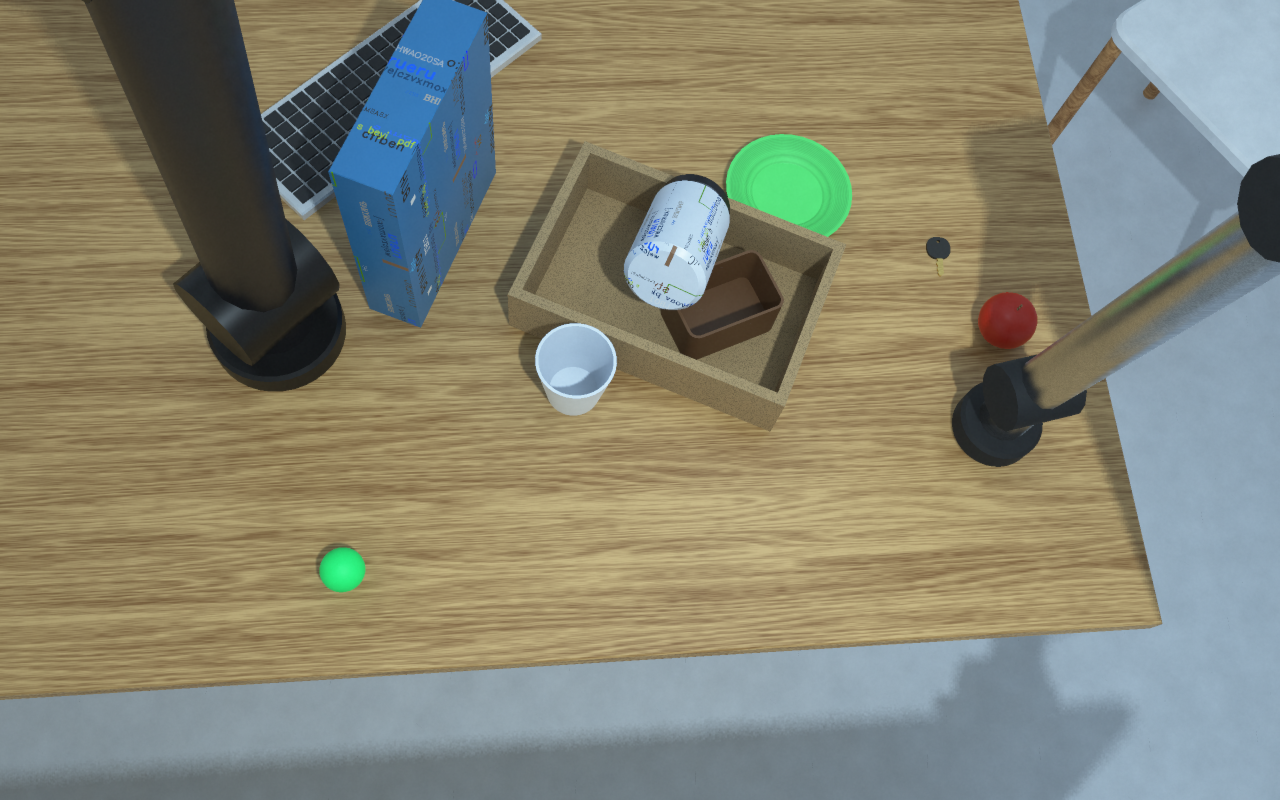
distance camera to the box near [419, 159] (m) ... 1.02
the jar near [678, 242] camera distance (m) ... 1.12
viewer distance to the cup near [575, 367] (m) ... 1.23
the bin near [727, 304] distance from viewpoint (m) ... 1.27
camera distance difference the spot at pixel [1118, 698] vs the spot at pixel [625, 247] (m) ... 0.66
